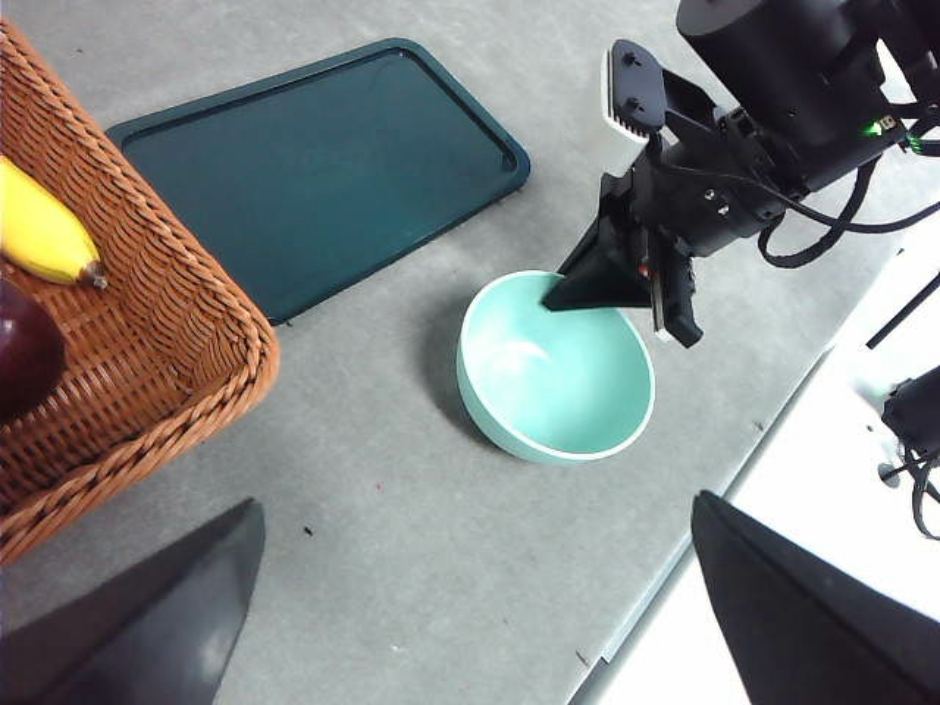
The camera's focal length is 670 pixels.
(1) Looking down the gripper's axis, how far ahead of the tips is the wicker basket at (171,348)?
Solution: 22.0 centimetres
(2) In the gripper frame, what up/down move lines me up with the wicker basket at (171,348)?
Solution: 4.8 centimetres down
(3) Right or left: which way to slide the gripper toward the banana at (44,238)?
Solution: Left
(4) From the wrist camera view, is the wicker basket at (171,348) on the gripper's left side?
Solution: Yes
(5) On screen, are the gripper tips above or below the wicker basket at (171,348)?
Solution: Below
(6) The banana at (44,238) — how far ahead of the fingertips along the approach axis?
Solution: 21.1 centimetres
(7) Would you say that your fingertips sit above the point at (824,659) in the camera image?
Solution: Yes
